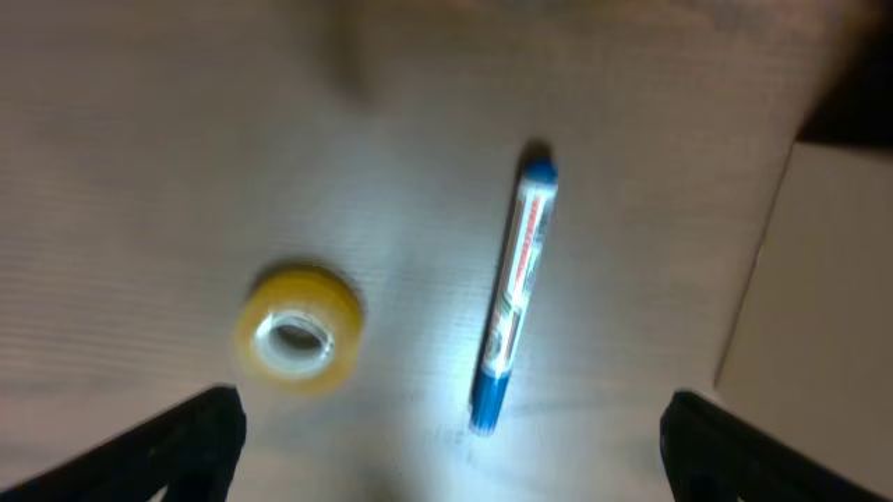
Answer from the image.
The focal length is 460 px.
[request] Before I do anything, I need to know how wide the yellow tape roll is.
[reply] Approximately 5.4 cm
